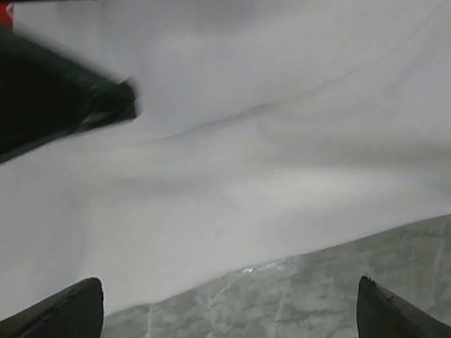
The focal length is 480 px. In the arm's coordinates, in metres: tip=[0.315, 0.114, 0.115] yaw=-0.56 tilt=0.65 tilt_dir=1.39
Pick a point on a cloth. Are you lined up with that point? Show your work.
Cloth: at (338, 91)
Spot straight below the gripper: (291, 214)
Error right in the image: about 0.021 m
Error up in the image: about 0.060 m
Image right, in the arm's axes = (cos(yaw), sin(yaw)) = (cos(-0.56), sin(-0.56)) = (0.847, -0.531)
Image up, in the arm's axes = (-sin(yaw), cos(yaw)) = (0.531, 0.847)
Move = error right * image right + error up * image up = 0.021 * (0.847, -0.531) + 0.060 * (0.531, 0.847) = (0.050, 0.040) m
Target = tip + move = (0.315, 0.114) + (0.050, 0.040) = (0.365, 0.154) m
Length of the move = sqrt(0.050^2 + 0.040^2) = 0.064 m
Lined up (within 0.02 m)? 0.064 >= 0.02, so no
